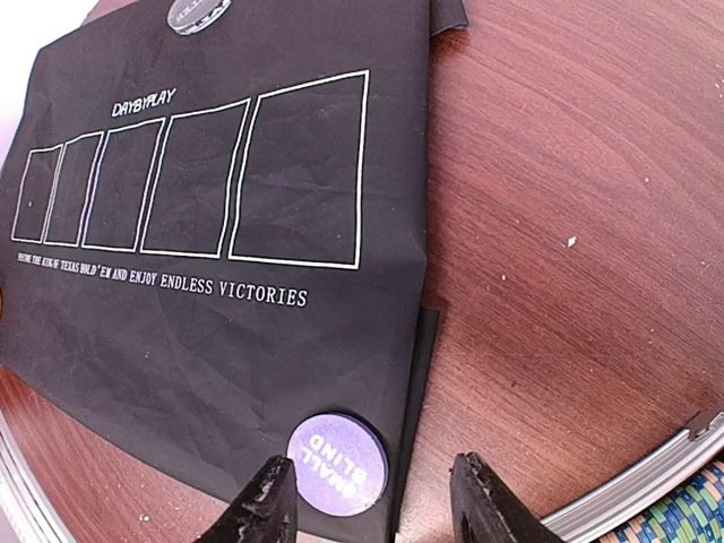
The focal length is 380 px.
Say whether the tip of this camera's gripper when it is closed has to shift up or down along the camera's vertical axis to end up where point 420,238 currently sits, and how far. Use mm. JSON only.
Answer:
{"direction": "up", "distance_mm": 68}

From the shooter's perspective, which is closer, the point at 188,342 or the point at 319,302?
the point at 319,302

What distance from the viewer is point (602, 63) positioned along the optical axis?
0.159 meters

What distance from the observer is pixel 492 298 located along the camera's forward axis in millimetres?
161

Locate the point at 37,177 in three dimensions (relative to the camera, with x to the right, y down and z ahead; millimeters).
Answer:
(-327, -92, 276)

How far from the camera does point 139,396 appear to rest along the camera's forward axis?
0.644 feet

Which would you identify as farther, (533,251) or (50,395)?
(50,395)

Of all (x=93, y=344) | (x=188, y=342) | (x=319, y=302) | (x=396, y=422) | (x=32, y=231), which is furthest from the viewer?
(x=32, y=231)

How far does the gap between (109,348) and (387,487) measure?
0.640 ft

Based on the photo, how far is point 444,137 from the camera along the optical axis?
6.96 inches

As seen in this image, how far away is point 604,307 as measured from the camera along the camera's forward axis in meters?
0.147

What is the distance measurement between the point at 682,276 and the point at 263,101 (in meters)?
0.237

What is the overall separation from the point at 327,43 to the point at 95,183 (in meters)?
0.204

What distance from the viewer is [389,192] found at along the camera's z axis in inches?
6.64

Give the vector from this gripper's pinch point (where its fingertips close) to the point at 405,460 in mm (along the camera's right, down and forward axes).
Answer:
(15, 30, 63)

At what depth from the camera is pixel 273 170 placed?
190mm

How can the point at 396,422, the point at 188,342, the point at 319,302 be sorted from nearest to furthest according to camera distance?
the point at 396,422 → the point at 319,302 → the point at 188,342

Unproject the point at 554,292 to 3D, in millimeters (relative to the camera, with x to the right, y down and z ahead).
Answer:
(82, 10, 154)

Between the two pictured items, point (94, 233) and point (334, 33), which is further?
point (94, 233)

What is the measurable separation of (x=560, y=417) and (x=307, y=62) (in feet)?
0.727

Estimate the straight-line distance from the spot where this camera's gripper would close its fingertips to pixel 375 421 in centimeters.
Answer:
5.8

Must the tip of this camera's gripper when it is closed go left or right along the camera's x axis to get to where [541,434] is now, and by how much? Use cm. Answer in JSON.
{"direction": "right", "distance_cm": 7.5}

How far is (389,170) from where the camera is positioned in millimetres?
169

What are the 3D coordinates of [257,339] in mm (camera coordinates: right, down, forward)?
(-53, 34, 180)

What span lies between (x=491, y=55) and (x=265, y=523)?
21.9cm

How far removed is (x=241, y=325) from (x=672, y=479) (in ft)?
0.681

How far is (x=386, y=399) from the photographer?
0.151 metres
